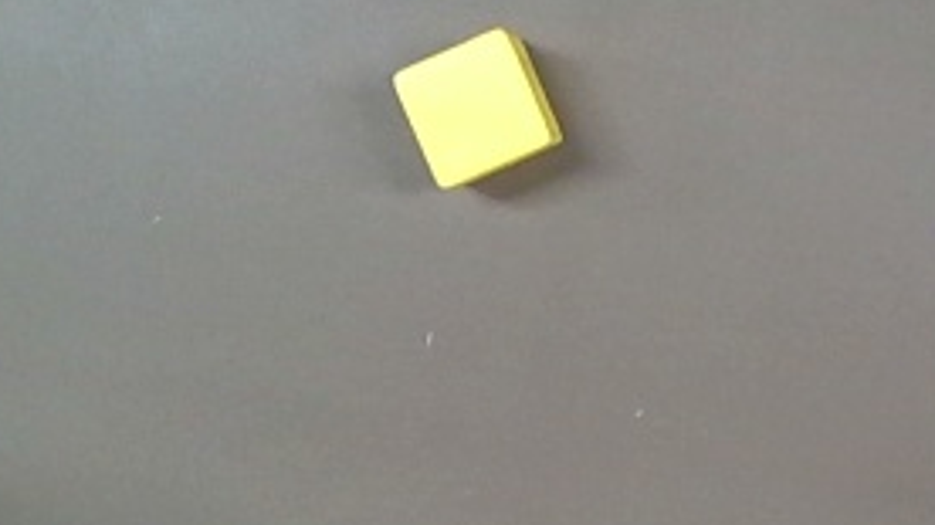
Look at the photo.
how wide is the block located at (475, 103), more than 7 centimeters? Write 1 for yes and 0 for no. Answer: 0
